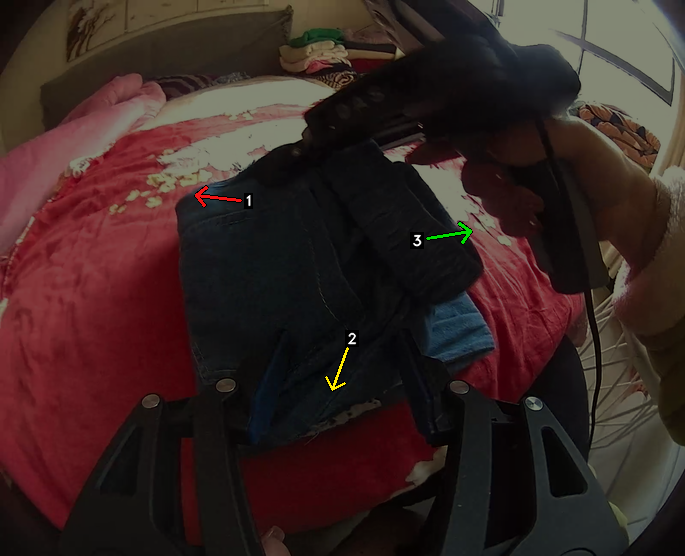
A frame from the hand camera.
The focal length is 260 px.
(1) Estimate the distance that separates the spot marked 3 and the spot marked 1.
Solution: About 9.9 in.
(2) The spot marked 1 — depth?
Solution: About 6.2 in.
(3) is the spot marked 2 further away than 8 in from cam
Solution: No.
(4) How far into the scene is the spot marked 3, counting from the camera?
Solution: About 9.8 in.
